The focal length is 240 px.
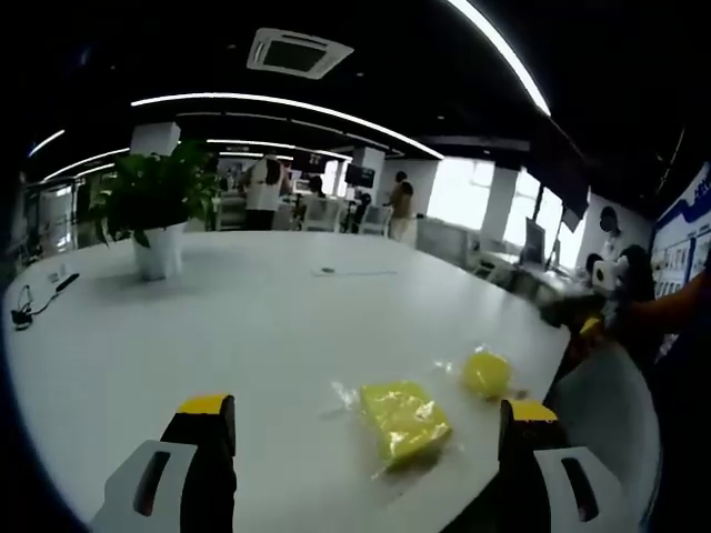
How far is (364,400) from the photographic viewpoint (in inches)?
8.61

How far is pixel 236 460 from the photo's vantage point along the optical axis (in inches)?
5.70

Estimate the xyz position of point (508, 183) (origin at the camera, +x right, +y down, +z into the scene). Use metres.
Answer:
(3.011, -2.281, 3.983)

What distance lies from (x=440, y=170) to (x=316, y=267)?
5.881 m

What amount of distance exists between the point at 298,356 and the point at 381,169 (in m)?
7.091

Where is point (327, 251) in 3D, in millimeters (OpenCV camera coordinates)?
(-148, -144, 853)

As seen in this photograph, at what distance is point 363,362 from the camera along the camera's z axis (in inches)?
12.80

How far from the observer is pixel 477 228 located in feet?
15.354

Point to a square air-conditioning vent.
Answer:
(300, 51)

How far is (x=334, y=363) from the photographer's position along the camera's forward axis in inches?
12.27

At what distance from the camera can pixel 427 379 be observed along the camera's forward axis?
313mm

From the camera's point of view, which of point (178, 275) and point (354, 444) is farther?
point (178, 275)

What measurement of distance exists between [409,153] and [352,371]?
686.0 cm

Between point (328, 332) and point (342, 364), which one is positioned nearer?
point (342, 364)

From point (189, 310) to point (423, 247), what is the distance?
1.506 meters

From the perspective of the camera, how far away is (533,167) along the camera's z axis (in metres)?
0.678

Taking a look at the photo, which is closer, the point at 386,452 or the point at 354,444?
the point at 386,452

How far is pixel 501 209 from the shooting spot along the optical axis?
4191mm
